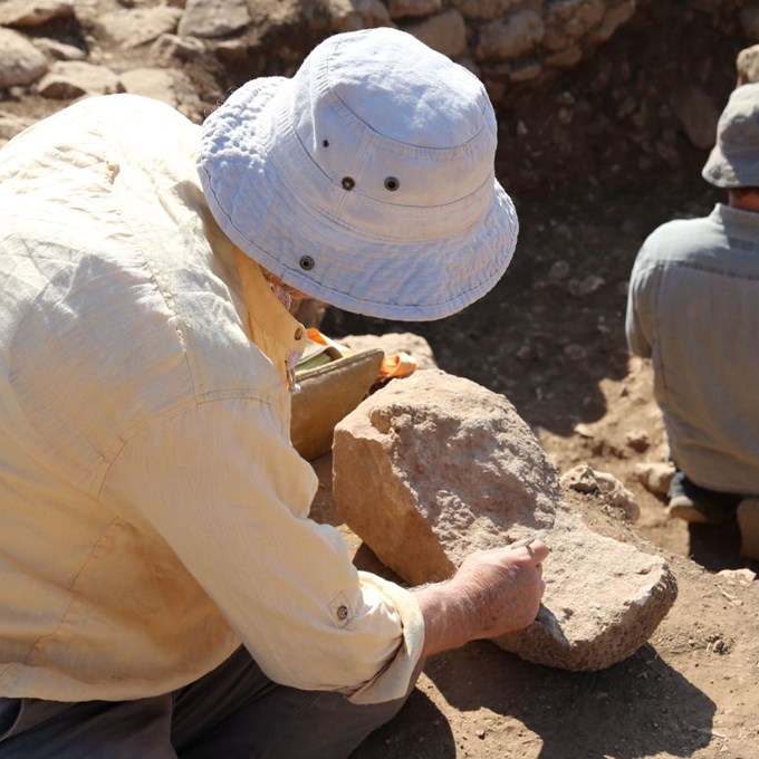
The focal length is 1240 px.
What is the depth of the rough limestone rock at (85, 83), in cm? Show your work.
Edges: (33, 90), (123, 86)
Actual span ≈ 38.1 cm
Span in pixels = sqrt((123 - 33)^2 + (90 - 86)^2) = 90 px
Distance = focal length * actual span / span in pixels = 1240 * 38.1 / 90 = 524.9 cm
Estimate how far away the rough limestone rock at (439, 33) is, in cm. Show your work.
Edges: (403, 28), (466, 28)
Actual span ≈ 30.2 cm
Span in pixels = 466 - 403 = 63 px
Distance = focal length * actual span / span in pixels = 1240 * 30.2 / 63 = 594.4 cm
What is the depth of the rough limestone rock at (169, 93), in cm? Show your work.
Edges: (118, 75), (205, 113)
Actual span ≈ 40.7 cm
Span in pixels = sqrt((205 - 118)^2 + (113 - 75)^2) = 95 px
Distance = focal length * actual span / span in pixels = 1240 * 40.7 / 95 = 531.2 cm
